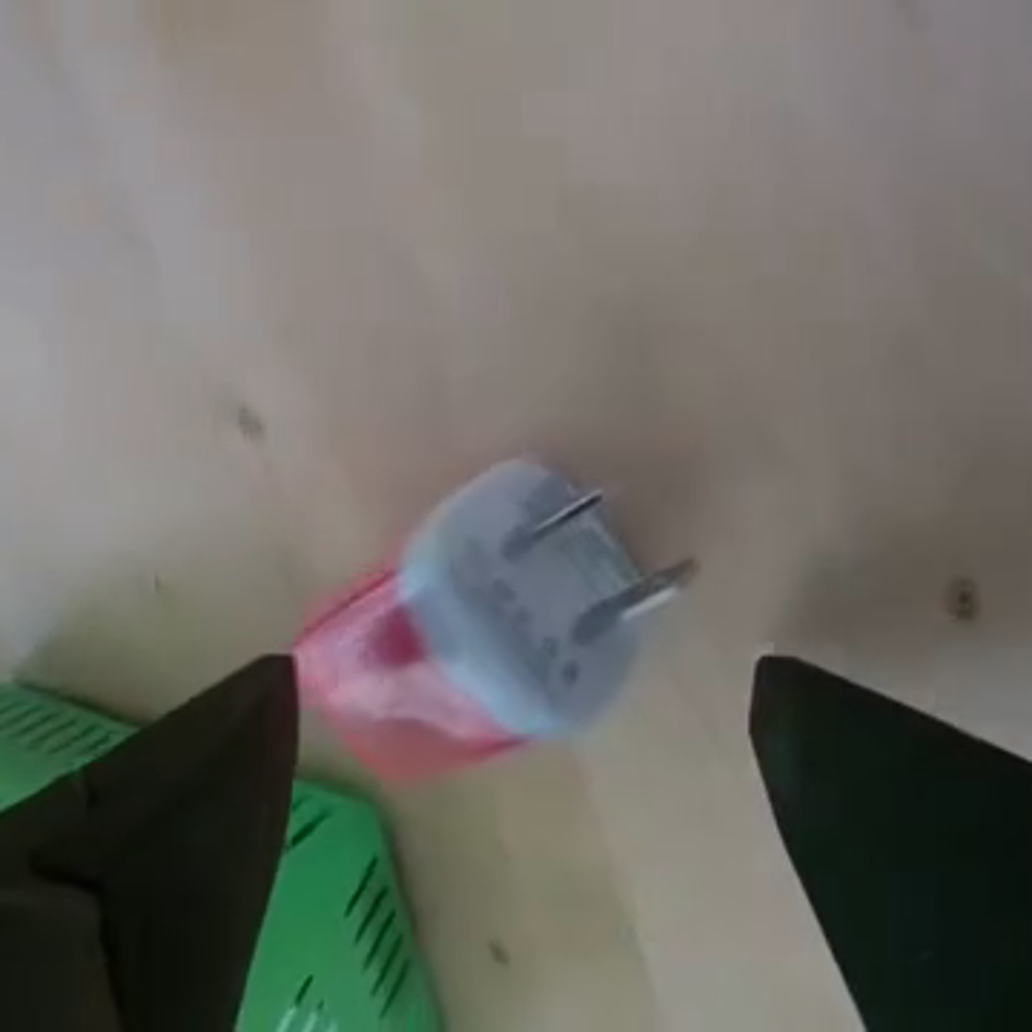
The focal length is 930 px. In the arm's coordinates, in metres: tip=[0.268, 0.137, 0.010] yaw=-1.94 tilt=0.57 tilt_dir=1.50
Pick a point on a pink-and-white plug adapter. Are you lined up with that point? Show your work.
Pink-and-white plug adapter: pixel (503, 617)
Going straight down, the gripper lands at: (523, 688)
Gap right in the image ≈ -0.002 m
Gap up in the image ≈ 0.011 m
Image right, in the arm's axes = (cos(yaw), sin(yaw)) = (cos(-1.94), sin(-1.94)) = (-0.361, -0.933)
Image up, in the arm's axes = (-sin(yaw), cos(yaw)) = (0.933, -0.361)
Move = gap right * image right + gap up * image up = -0.002 * (-0.361, -0.933) + 0.011 * (0.933, -0.361) = (0.011, -0.002) m
New position = tip + move = (0.268, 0.137) + (0.011, -0.002) = (0.279, 0.135) m
Distance to move = sqrt(0.011^2 + (-0.002)^2) = 0.011 m
Lined up (within 0.02 m)? 0.011 < 0.02, so yes
